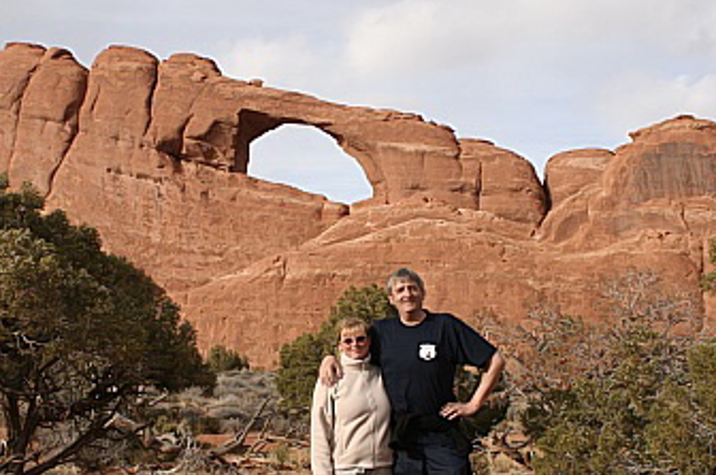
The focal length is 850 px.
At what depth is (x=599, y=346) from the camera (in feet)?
28.0

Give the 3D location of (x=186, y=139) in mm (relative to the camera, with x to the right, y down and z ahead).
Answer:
(-12540, -7124, 61384)

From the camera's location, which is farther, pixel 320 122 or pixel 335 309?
pixel 320 122

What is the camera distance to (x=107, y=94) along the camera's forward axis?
202ft

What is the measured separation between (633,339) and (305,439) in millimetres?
13517

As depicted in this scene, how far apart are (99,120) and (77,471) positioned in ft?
166

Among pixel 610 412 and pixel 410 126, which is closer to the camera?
pixel 610 412

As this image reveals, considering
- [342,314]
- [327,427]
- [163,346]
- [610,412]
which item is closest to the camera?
[327,427]

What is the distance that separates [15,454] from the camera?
6757 mm

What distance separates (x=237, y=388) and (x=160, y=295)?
26517mm

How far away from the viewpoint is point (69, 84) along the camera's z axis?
62.1 metres

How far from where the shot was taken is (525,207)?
6335cm

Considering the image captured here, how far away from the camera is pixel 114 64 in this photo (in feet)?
206

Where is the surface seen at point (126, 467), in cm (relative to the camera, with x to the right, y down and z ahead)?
(-404, 402, 1440)

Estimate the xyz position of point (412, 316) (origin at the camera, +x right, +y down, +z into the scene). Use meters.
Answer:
(0.34, 0.51, 5.44)

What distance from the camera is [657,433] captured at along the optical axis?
5429mm

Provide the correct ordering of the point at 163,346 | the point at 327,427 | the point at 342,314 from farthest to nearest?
the point at 342,314 > the point at 163,346 > the point at 327,427

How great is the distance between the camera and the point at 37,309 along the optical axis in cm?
582

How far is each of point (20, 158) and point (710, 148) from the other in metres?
47.8

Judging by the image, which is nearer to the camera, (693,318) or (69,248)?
(69,248)

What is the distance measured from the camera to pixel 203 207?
61.1m

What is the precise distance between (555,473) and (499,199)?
57.6 m

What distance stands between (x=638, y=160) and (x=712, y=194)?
507 cm
